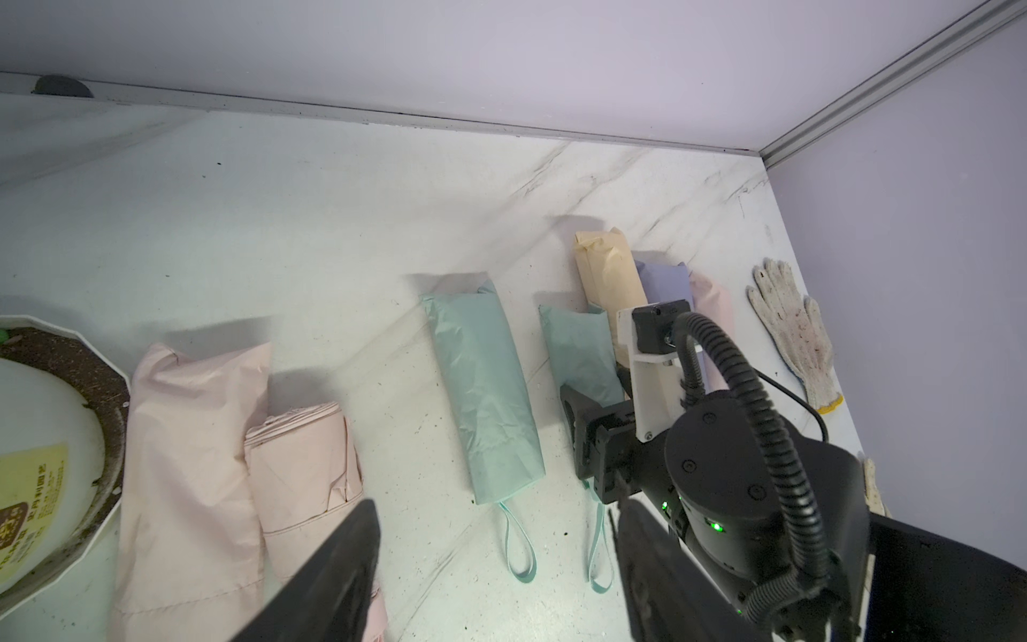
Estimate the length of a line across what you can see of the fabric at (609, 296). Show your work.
Real size ≈ 5.5 cm
Edges: (592, 303), (641, 286)
Size in pixels = sqrt((641 - 592)^2 + (303 - 286)^2) = 52 px
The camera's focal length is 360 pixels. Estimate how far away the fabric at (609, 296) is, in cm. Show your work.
Depth = focal length * real size / size in pixels = 360 * 5.5 / 52 = 38.1 cm
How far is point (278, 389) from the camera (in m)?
0.28
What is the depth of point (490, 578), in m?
0.31
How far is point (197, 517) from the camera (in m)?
0.24
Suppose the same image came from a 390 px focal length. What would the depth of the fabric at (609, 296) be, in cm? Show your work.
Depth = focal length * real size / size in pixels = 390 * 5.5 / 52 = 41.2 cm
